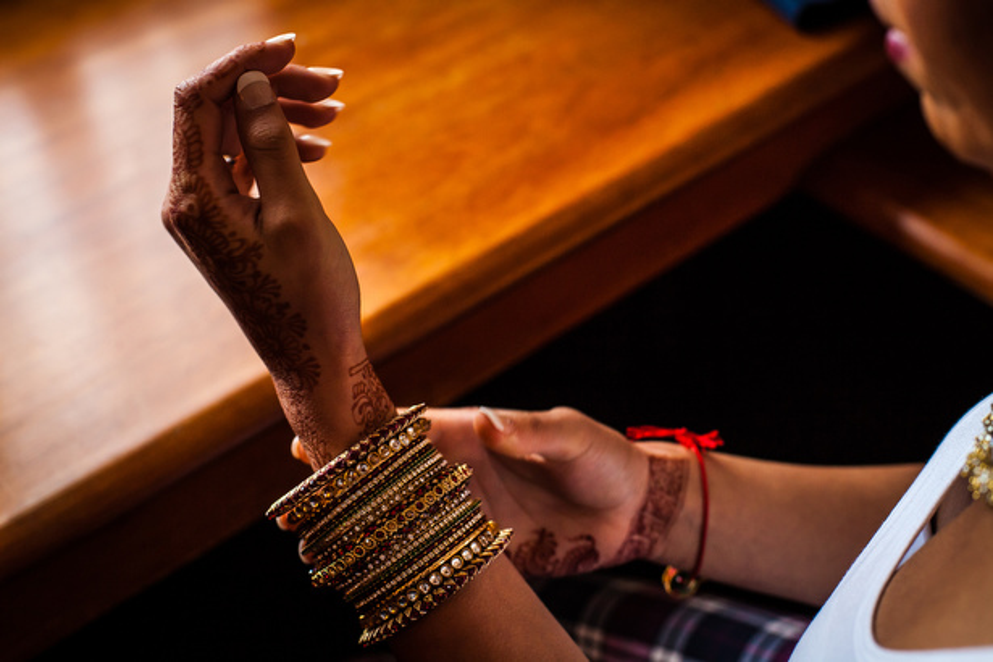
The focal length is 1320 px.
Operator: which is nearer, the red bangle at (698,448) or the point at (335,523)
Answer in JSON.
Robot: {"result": "point at (335,523)"}
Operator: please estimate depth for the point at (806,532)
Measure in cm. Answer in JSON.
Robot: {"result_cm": 47.2}
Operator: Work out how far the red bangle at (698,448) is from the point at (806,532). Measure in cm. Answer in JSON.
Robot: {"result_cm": 4.8}
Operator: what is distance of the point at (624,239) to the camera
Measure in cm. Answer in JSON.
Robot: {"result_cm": 50.8}
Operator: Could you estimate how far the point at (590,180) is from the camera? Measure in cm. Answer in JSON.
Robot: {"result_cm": 47.7}
